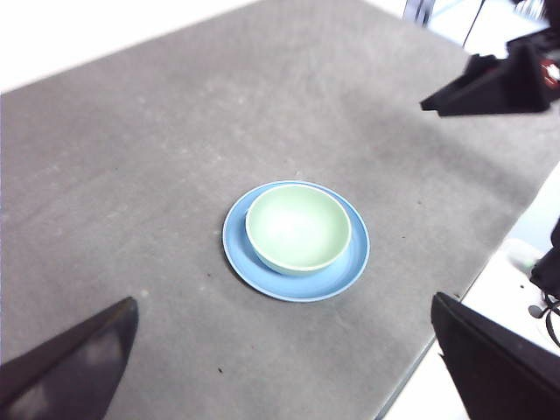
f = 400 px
Input: so is the blue plate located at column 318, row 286 left of the tool tip or what
Output: no
Input: With 200mm more along my pointing direction, would I still be short of the green bowl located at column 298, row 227?
Output: yes
Input: How should I move, left or right, to get my gripper in line with the green bowl?
Output: right
Input: How far must I push the gripper forward so the fingertips line up with the blue plate, in millimetres? Just the number.
Output: 336
